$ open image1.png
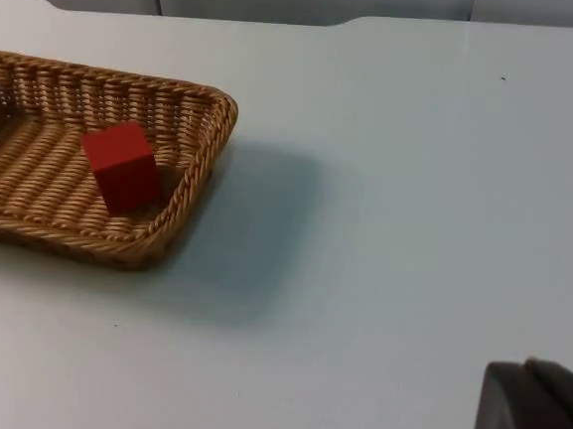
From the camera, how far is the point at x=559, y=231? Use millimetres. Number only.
510
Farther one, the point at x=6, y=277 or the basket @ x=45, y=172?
basket @ x=45, y=172
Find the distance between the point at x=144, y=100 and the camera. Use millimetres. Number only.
579
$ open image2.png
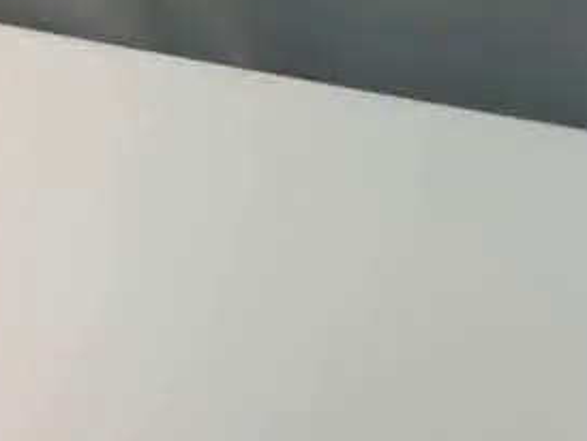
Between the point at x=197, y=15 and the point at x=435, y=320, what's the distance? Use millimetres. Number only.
192
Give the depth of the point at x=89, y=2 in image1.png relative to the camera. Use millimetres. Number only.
857
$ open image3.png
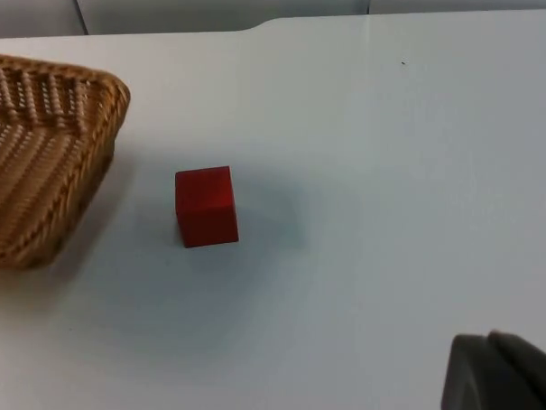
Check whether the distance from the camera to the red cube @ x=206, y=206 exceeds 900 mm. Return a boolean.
False
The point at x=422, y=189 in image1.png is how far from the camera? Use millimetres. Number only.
550
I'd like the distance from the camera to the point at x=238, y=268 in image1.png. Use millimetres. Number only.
489
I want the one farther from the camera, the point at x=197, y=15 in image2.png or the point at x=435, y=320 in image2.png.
point at x=197, y=15 in image2.png
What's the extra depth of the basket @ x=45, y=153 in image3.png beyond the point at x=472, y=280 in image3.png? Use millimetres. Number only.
110
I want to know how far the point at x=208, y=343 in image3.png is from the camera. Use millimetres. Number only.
427
